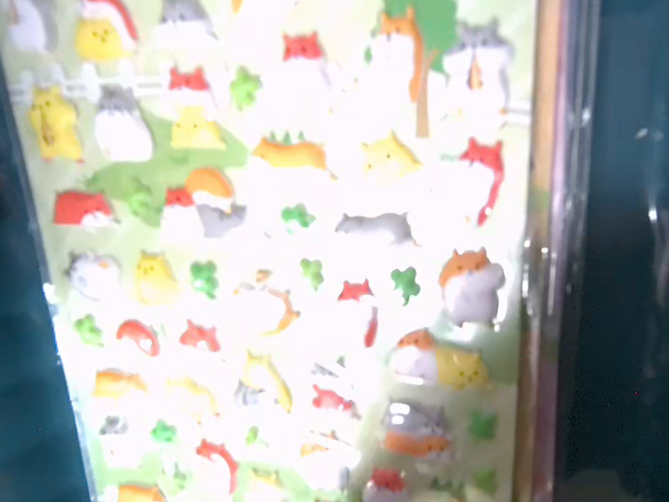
Which lies at the greater depth: the point at [326, 159] or the point at [1, 100]?
A. the point at [326, 159]
B. the point at [1, 100]
B
Depth-wise, the point at [447, 373] or the point at [1, 451]: which comes first?
A. the point at [447, 373]
B. the point at [1, 451]
A
What's the range from the camera to the point at [571, 103]?
A. 35 mm
B. 79 mm
C. 52 mm
B
what depth is the point at [277, 50] at
A. 91 mm
B. 13 mm
C. 48 mm
D. 25 mm
A
